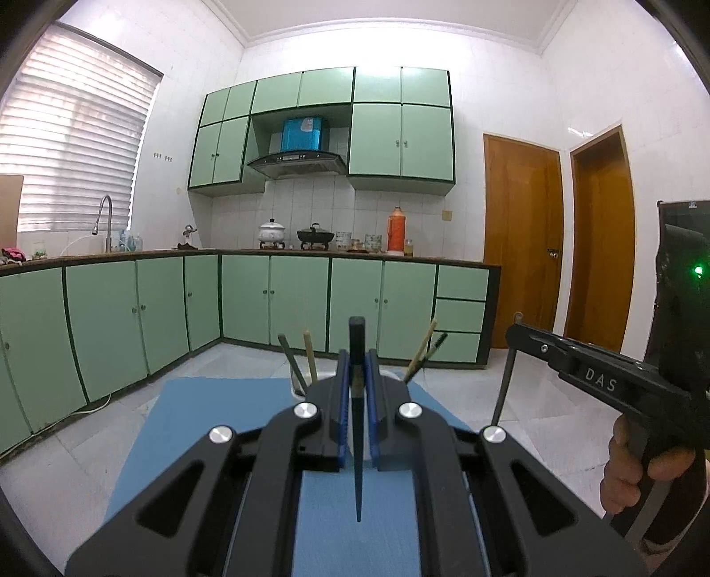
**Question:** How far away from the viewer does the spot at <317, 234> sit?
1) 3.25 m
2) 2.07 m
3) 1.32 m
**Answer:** 2

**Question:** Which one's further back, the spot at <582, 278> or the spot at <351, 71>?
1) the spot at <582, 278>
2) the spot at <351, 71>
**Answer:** 1

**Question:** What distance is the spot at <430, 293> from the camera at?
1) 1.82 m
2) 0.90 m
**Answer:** 1

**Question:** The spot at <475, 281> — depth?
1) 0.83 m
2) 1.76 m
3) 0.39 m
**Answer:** 2

